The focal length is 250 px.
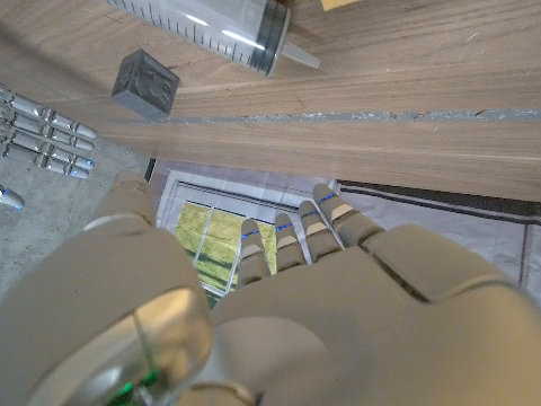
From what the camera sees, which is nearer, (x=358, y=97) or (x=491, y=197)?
(x=358, y=97)

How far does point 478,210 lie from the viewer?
1.478 ft

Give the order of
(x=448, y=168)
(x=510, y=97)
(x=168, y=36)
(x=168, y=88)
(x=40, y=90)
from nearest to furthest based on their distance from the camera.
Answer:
(x=510, y=97), (x=168, y=36), (x=168, y=88), (x=448, y=168), (x=40, y=90)

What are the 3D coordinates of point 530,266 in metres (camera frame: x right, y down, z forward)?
(0.430, 0.097, 0.396)

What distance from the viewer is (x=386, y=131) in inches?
13.14

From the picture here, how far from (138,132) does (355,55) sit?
61.6cm

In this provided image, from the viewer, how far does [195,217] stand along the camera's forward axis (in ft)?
2.538

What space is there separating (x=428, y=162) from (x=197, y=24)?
36.3 centimetres

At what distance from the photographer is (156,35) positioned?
285mm

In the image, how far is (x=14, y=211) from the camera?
0.689m

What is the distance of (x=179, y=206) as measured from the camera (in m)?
0.820

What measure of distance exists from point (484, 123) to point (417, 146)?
0.287 feet

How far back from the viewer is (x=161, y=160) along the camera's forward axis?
36.28 inches

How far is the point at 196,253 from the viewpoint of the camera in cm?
73.2

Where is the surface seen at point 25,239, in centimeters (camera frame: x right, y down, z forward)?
(-66.2, 9.2, 71.4)

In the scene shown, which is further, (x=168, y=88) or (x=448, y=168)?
(x=448, y=168)

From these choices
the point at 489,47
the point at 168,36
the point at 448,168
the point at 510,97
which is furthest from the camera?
the point at 448,168

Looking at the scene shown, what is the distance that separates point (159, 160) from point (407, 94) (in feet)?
2.825

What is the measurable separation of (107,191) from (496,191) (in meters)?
1.026

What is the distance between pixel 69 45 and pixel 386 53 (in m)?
0.406

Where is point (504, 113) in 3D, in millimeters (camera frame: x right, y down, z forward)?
(233, -82, 242)

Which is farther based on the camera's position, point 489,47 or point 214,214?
point 214,214

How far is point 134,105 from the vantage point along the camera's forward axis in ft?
1.125
